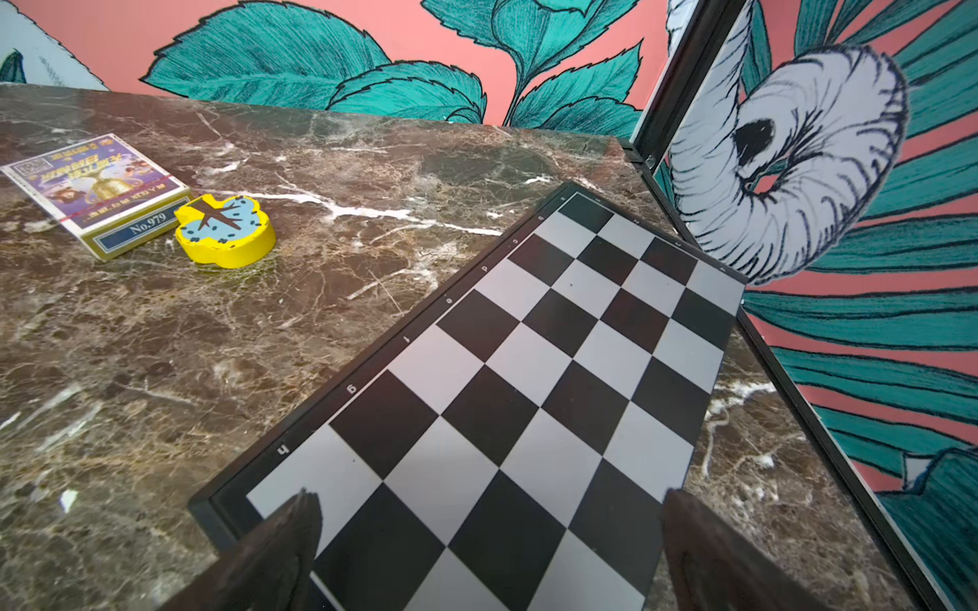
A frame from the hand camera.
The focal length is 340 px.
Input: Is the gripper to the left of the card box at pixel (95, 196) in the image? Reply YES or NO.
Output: NO.
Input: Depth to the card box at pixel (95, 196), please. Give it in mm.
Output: 203mm.
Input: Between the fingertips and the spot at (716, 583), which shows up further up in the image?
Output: The fingertips.
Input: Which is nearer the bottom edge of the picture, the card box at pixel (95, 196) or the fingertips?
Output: The fingertips.
